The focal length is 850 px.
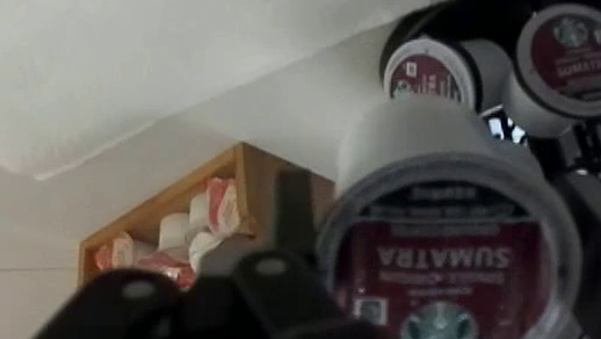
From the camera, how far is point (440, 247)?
0.501 feet

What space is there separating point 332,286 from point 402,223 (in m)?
0.018

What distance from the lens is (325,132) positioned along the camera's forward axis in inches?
20.26

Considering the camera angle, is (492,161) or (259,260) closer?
(259,260)

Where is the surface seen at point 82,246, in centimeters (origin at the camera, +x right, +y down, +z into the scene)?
(-15.2, 5.4, 59.4)

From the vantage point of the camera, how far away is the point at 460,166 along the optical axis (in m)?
0.147

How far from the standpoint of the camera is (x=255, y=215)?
49.8 centimetres

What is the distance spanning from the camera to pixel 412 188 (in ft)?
0.488

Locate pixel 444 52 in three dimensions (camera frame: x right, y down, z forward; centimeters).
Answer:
(6.3, -5.2, 37.5)

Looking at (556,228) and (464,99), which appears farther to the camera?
(464,99)

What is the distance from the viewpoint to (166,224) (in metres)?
0.552

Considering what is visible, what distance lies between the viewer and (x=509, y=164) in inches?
5.81

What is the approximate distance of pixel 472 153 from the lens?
0.483 feet

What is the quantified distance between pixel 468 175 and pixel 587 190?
0.025 meters

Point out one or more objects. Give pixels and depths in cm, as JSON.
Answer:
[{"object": "pod", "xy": [443, 268], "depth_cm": 15.5}]

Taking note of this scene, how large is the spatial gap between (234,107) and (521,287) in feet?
1.103

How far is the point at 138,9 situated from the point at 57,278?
0.306 m

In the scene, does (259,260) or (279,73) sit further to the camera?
(279,73)
